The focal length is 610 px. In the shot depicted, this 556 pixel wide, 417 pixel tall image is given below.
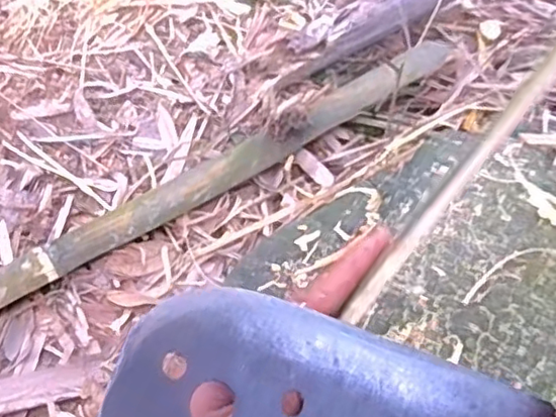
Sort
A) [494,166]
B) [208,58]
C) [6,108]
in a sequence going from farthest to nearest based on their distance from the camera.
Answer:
1. [208,58]
2. [6,108]
3. [494,166]

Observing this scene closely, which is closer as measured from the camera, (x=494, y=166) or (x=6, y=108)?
(x=494, y=166)

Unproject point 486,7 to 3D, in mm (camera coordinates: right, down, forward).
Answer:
(474, -471, 1617)

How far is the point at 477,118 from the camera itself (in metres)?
1.167

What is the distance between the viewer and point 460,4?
57.03 inches

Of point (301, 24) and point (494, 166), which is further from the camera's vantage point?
point (301, 24)

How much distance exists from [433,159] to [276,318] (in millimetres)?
499

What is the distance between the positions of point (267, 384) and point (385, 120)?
88.7 cm

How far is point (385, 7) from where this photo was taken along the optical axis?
4.276 feet

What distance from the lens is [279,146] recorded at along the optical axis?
3.508 feet

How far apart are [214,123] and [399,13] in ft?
1.441

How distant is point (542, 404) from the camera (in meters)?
0.313

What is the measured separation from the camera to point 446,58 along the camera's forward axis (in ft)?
4.109

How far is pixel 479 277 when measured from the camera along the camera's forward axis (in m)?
0.618

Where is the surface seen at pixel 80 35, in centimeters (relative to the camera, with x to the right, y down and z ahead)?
(-45.2, -39.2, 136.1)

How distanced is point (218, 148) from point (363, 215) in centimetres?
46.8

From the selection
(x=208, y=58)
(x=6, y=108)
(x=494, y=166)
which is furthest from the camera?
(x=208, y=58)

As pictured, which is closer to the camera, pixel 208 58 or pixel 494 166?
pixel 494 166

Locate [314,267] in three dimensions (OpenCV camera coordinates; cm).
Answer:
(3.5, 6.4, 67.5)

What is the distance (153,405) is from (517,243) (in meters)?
0.489

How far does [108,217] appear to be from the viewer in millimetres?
970

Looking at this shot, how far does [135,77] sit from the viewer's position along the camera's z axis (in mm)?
1313

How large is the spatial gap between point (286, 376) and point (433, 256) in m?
0.406
